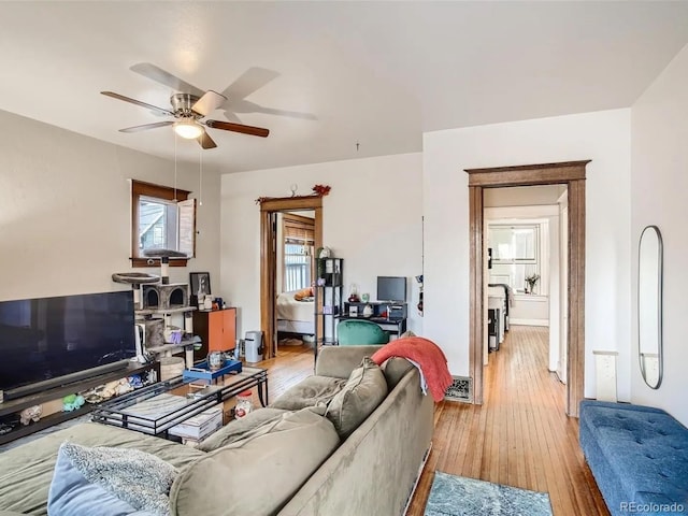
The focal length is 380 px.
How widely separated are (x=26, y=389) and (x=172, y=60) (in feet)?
9.59

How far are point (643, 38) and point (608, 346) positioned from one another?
2530 mm

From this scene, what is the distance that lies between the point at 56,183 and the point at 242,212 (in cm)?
257

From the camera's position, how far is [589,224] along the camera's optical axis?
3.54 metres

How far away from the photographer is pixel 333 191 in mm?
5469

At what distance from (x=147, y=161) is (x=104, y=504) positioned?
465 cm

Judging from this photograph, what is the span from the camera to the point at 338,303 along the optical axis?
17.9 feet

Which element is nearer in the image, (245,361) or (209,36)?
(209,36)

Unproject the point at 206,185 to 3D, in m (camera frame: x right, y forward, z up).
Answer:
(-2.12, 5.92, 1.12)

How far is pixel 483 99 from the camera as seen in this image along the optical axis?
3230mm

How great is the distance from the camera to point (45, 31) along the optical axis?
2270 millimetres

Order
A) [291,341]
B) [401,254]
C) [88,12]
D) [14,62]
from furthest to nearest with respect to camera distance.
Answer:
[291,341]
[401,254]
[14,62]
[88,12]

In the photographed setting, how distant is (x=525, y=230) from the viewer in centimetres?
903

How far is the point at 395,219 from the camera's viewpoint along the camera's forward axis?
515 centimetres

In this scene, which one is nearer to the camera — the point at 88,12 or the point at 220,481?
the point at 220,481

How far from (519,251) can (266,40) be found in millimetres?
8282

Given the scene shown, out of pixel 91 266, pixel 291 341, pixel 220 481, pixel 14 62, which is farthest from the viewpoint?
pixel 291 341

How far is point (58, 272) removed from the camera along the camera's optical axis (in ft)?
12.8

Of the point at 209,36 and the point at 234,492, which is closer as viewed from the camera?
the point at 234,492

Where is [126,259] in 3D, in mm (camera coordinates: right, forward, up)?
(-2633, 4621, -20)

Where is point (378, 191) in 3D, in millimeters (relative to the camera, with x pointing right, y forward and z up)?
(477, 5219, 903)

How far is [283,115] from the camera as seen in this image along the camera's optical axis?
11.8 ft

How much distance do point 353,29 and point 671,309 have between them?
2.80 m
